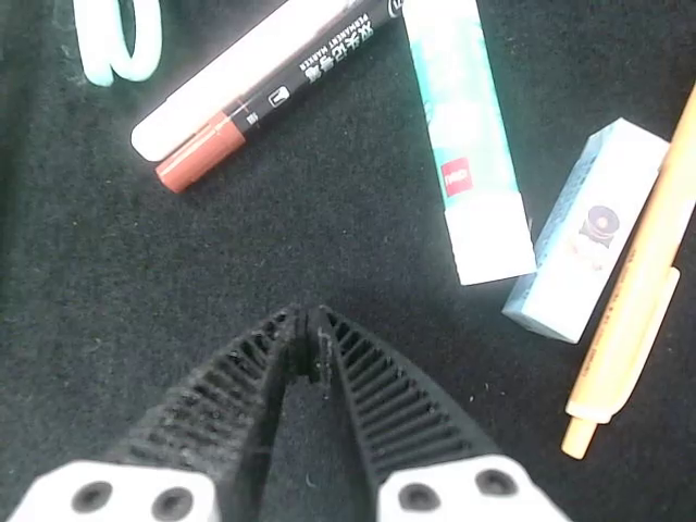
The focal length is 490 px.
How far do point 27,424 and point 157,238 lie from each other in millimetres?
63

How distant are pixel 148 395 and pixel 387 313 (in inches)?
2.79

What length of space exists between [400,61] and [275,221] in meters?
0.060

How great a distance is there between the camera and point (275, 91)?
0.138m

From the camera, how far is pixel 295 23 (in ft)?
0.449

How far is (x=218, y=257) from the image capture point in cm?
14.0

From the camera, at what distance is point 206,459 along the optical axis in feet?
0.270

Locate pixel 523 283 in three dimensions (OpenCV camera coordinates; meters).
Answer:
(0.044, 0.006, 0.130)

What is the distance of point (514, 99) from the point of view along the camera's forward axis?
5.64 inches

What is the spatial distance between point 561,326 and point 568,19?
0.092 metres

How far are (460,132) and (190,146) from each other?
2.87 inches

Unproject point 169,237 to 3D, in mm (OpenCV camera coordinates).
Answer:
(-54, -7, 141)

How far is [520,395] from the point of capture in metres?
0.138

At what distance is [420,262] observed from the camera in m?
0.140

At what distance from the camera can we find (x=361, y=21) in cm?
13.8

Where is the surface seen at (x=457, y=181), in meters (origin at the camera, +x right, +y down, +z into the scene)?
(0.025, -0.020, 0.122)

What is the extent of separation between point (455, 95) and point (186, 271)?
0.286ft

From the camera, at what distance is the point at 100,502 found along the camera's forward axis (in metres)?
0.072
